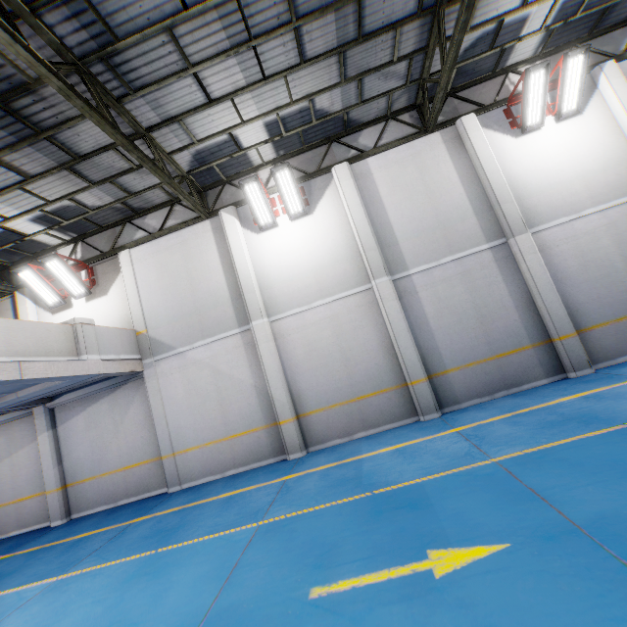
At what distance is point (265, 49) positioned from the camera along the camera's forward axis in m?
6.95

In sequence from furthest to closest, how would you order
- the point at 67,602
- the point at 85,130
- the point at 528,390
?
the point at 528,390 > the point at 85,130 > the point at 67,602

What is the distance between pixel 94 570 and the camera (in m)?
5.60

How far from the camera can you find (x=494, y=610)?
8.09ft

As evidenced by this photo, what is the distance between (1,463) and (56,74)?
40.6 feet

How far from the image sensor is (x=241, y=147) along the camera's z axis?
950cm

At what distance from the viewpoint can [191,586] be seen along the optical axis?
4.14m

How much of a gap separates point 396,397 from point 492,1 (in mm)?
10099

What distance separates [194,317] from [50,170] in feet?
17.3

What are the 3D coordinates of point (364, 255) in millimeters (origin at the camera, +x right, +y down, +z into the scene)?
(1529, -1733, 9320)

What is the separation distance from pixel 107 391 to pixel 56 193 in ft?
20.5

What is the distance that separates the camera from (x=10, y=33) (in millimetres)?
4578

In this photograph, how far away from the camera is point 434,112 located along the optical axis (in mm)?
8836

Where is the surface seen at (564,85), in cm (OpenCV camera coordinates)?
(694, -629, 866)

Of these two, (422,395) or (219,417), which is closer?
(422,395)

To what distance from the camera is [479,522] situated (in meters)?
3.58

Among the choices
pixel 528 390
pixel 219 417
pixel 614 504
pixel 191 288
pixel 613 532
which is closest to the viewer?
pixel 613 532

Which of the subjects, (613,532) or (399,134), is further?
(399,134)

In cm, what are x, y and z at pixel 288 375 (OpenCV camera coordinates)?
(-75, 187, 942)

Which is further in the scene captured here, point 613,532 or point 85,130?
point 85,130

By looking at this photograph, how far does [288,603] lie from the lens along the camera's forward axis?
325 centimetres

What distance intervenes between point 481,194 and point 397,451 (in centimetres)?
763

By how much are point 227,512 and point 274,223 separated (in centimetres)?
780
